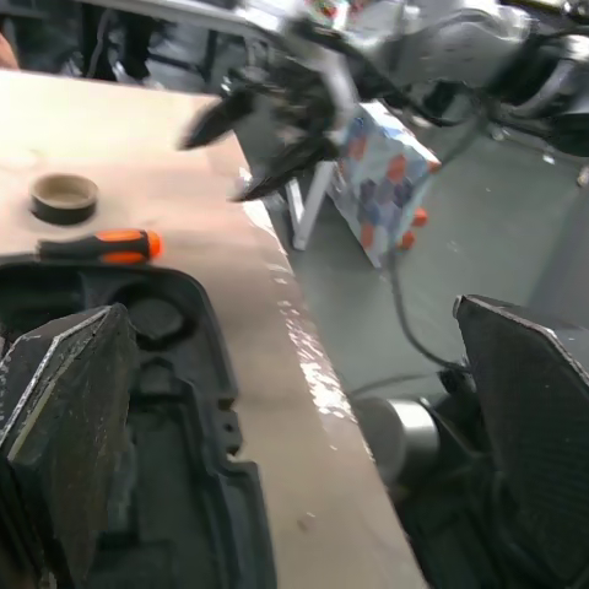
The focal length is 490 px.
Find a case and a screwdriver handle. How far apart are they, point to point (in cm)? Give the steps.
Case: at (187, 527), depth ≈ 21.0 cm
Screwdriver handle: at (118, 246), depth ≈ 33.1 cm
Gap across the image ≈ 14.8 cm
Depth gap = 33.1 - 21.0 = 12.1 cm
Straight-line distance = √(gap across the image² + depth gap²) = √(14.8² + 12.1²) = 19.1 cm
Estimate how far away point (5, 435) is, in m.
0.06
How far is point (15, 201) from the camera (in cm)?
37.2
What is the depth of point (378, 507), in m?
0.25
